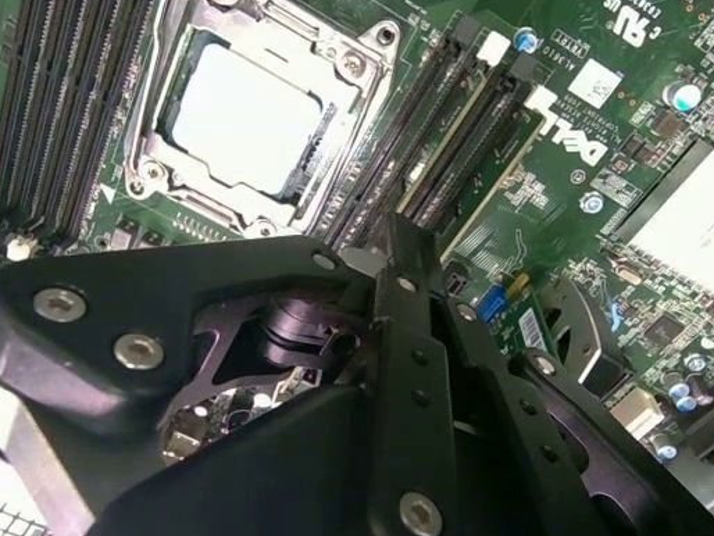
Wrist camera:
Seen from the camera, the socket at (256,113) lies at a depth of 186 mm.
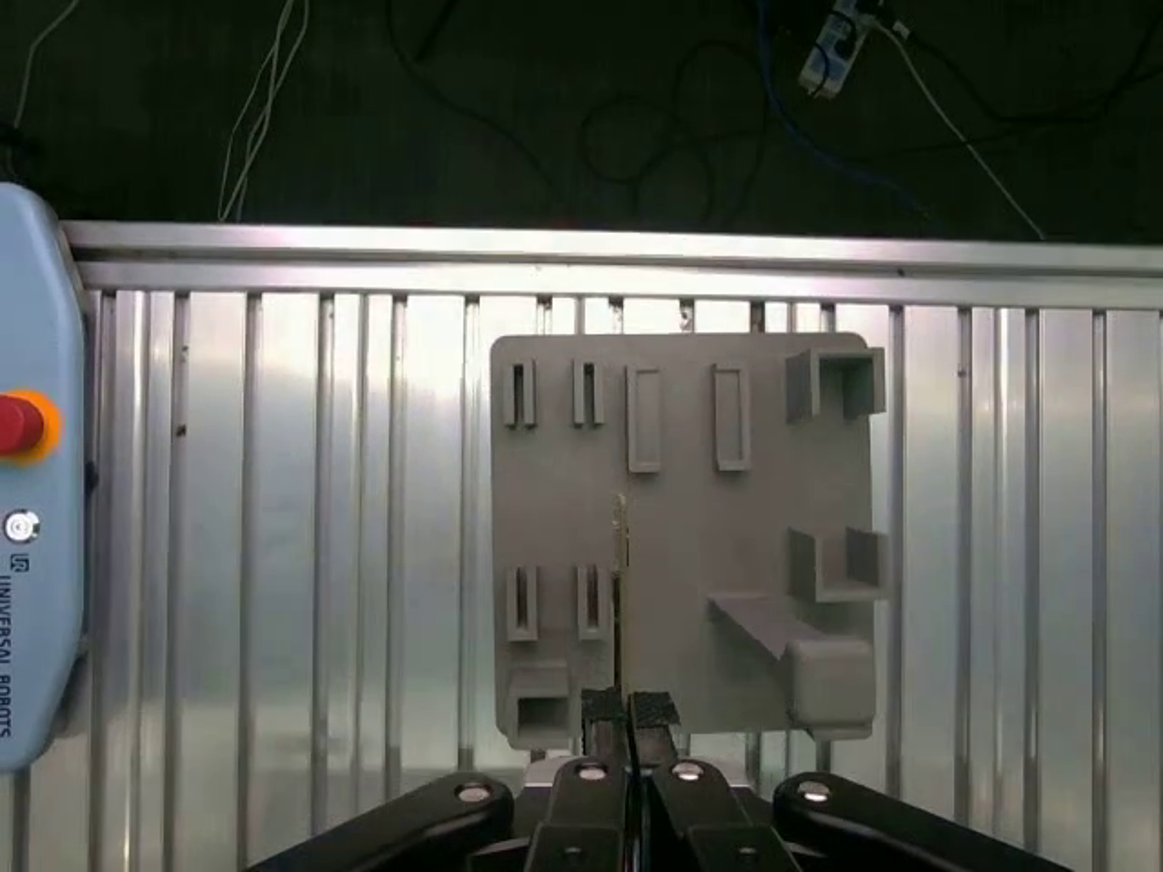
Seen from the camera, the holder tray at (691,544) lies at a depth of 391 mm.
